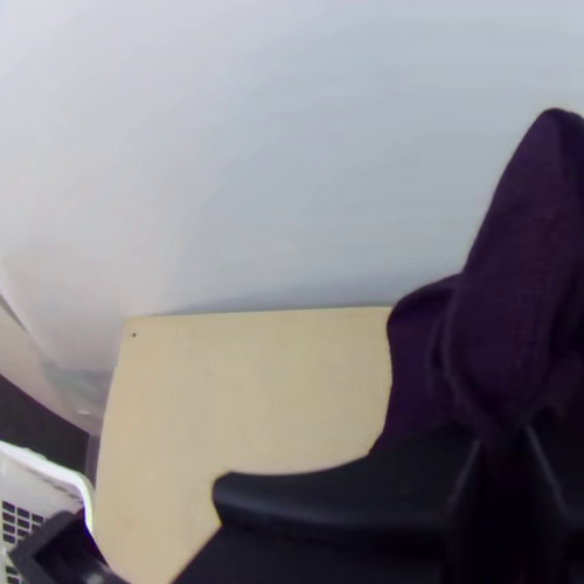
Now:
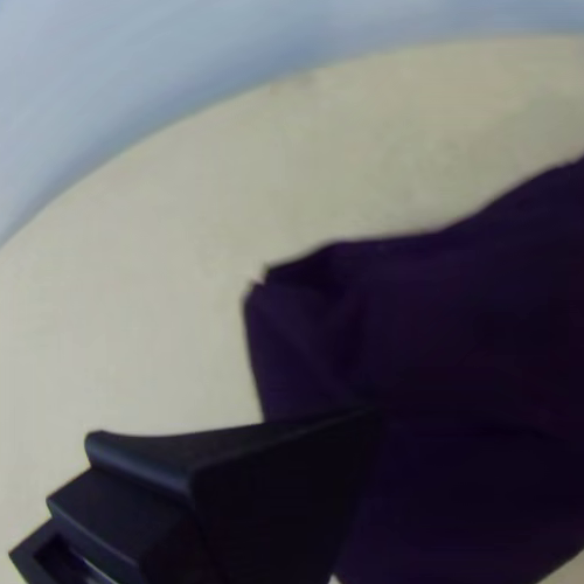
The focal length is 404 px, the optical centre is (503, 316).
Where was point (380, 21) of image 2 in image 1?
out of view
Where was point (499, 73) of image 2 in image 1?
out of view
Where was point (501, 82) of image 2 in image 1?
out of view
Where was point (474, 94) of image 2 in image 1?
out of view
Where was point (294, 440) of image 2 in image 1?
on the gripper
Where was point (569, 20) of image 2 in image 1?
out of view
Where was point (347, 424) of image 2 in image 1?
on the gripper
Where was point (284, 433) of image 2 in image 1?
on the gripper
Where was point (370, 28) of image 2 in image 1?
out of view
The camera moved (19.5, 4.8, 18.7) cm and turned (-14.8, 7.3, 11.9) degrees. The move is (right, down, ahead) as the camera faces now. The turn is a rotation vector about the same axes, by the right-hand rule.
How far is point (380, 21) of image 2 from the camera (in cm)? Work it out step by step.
In image 1: out of view, so can't triangulate
Depth: about 27.1 cm
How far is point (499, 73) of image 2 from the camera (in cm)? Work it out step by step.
In image 1: out of view, so can't triangulate
Depth: about 27.3 cm
